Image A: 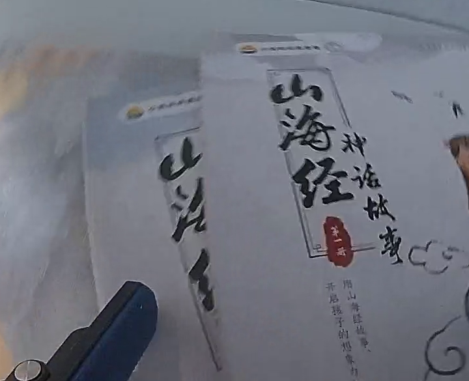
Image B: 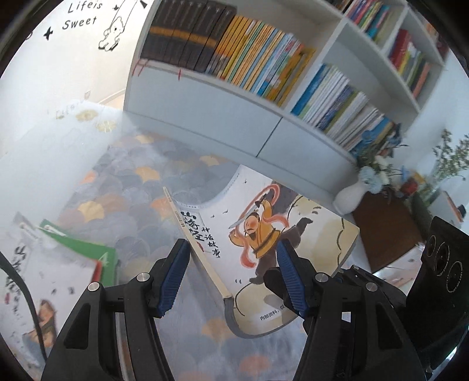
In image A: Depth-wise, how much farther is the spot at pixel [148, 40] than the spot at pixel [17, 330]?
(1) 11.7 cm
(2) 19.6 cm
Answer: (1)
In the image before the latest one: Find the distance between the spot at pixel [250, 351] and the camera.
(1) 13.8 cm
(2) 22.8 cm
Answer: (1)
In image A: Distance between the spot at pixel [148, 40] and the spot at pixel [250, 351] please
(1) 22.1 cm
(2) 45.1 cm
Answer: (1)
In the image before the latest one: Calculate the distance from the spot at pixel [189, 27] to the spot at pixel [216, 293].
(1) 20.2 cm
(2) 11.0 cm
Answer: (1)
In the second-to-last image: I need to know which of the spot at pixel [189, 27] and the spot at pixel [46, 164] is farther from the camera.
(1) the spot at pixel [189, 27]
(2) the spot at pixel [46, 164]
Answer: (1)
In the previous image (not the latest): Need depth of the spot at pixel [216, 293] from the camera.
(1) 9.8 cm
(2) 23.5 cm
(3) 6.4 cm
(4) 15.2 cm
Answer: (4)
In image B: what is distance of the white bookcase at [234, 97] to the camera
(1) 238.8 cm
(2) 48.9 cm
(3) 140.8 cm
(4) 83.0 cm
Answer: (2)
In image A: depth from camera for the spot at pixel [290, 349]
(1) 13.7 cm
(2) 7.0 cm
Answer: (1)
